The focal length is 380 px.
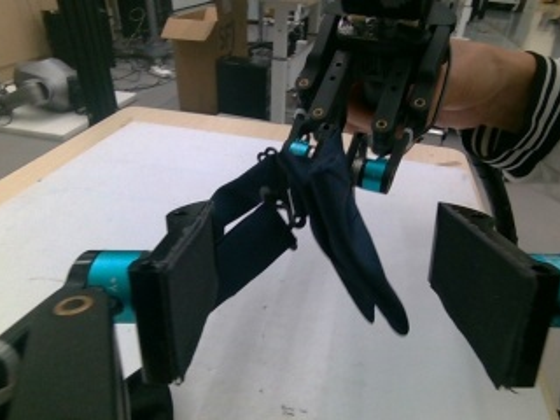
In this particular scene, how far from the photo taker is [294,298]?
313 millimetres

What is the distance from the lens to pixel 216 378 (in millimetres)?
252

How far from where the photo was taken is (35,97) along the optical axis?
6.793ft

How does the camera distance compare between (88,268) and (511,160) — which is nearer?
(88,268)

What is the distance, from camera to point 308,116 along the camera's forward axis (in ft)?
0.653

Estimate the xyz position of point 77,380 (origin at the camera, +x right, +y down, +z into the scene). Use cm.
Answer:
(-2.8, 2.3, 5.2)

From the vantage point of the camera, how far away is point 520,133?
295 millimetres

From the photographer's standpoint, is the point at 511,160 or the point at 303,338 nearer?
the point at 303,338

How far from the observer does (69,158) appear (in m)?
0.522

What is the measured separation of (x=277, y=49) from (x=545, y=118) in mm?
1821

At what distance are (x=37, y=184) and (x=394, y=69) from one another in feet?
1.362

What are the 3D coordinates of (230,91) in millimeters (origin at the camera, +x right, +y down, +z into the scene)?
(-283, -673, 2169)

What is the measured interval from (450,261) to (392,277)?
254 mm

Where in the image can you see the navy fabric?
(336, 217)

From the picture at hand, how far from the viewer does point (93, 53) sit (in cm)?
126.8

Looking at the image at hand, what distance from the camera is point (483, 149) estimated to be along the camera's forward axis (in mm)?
312

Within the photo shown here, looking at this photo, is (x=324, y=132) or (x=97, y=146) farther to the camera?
(x=97, y=146)

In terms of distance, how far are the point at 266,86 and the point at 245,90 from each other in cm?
13.0
